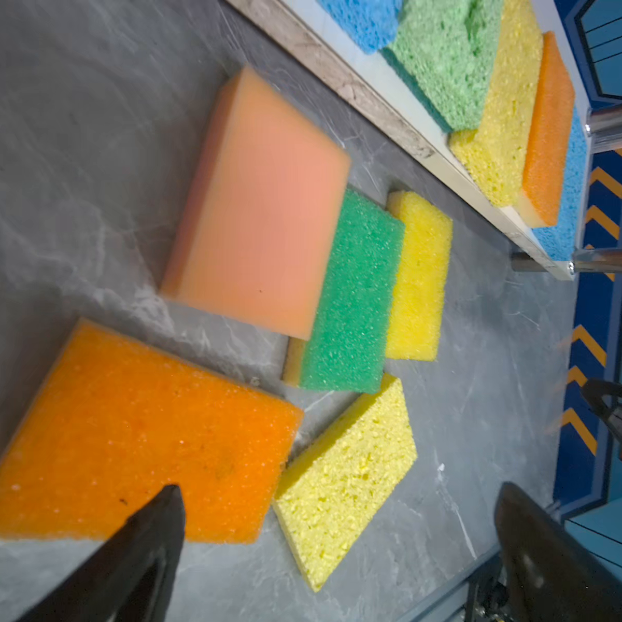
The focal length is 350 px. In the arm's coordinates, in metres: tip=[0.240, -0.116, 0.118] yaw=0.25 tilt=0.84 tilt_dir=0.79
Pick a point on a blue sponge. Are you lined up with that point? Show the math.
Blue sponge: at (556, 238)
Spot straight below the gripper: (201, 416)
Gap right in the picture: about 0.293 m
Gap up in the picture: about 0.090 m
Picture right, in the arm's axes = (cos(yaw), sin(yaw)) = (cos(0.25), sin(0.25)) = (0.969, 0.247)
Picture up, in the arm's axes = (-sin(yaw), cos(yaw)) = (-0.247, 0.969)
Move = gap right * picture right + gap up * picture up = 0.293 * (0.969, 0.247) + 0.090 * (-0.247, 0.969) = (0.262, 0.160) m
Goal = tip + move = (0.240, -0.116) + (0.262, 0.160) = (0.502, 0.044) m
Distance to move = sqrt(0.262^2 + 0.160^2) = 0.307 m
Lined up (within 0.02 m)? 0.307 >= 0.02, so no
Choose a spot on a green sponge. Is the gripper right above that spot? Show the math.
Green sponge: at (338, 361)
Spot straight below the gripper: (201, 416)
Gap right in the picture: about 0.085 m
Gap up in the picture: about 0.010 m
Picture right, in the arm's axes = (cos(yaw), sin(yaw)) = (cos(0.25), sin(0.25)) = (0.969, 0.247)
Picture up, in the arm's axes = (-sin(yaw), cos(yaw)) = (-0.247, 0.969)
Move = gap right * picture right + gap up * picture up = 0.085 * (0.969, 0.247) + 0.010 * (-0.247, 0.969) = (0.080, 0.031) m
Goal = tip + move = (0.240, -0.116) + (0.080, 0.031) = (0.320, -0.085) m
Distance to move = sqrt(0.080^2 + 0.031^2) = 0.086 m
Lined up (within 0.02 m)? 0.086 >= 0.02, so no
